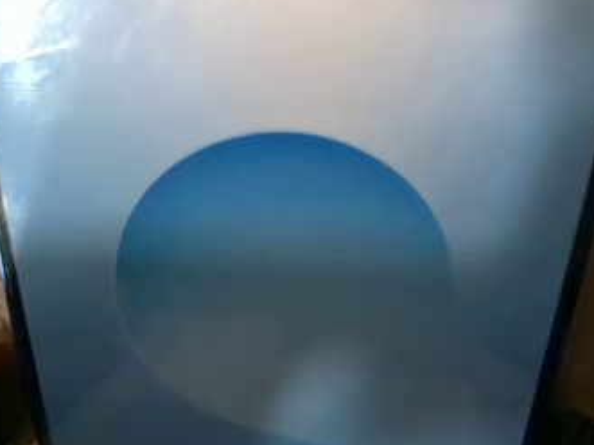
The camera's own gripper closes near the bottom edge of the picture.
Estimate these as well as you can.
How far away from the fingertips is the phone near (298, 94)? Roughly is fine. 6 centimetres from the fingertips.
